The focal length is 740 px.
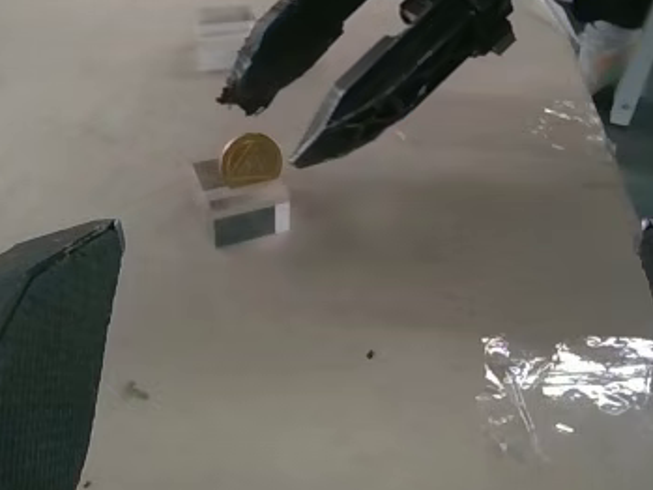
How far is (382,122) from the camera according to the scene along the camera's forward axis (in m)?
0.235

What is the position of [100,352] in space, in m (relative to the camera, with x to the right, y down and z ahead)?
(-0.028, 0.013, 0.093)

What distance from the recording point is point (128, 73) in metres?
0.331

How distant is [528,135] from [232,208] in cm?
13.4

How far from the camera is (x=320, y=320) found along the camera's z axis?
234mm

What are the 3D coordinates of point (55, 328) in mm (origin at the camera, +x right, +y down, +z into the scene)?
(-28, 9, 78)

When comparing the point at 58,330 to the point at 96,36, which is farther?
the point at 96,36

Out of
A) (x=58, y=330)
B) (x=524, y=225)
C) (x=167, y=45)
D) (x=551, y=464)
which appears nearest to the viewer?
(x=58, y=330)

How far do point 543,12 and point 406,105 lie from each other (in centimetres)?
19.0

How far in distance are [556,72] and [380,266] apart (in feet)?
0.509

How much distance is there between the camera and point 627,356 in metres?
0.229

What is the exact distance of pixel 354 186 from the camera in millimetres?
278

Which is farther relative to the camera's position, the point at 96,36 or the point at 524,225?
the point at 96,36

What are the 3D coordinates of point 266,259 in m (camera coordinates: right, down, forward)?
(-0.020, 0.005, 0.252)

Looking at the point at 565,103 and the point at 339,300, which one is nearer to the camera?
the point at 339,300

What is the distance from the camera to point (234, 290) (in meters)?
0.242

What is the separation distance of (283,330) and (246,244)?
3.9 centimetres

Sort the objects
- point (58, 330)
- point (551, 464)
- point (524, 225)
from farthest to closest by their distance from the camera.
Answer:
1. point (524, 225)
2. point (551, 464)
3. point (58, 330)

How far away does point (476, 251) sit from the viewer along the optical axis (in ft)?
0.839

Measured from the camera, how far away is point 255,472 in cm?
19.8

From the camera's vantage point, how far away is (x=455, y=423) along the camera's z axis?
0.211m

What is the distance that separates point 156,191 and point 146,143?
0.099 feet
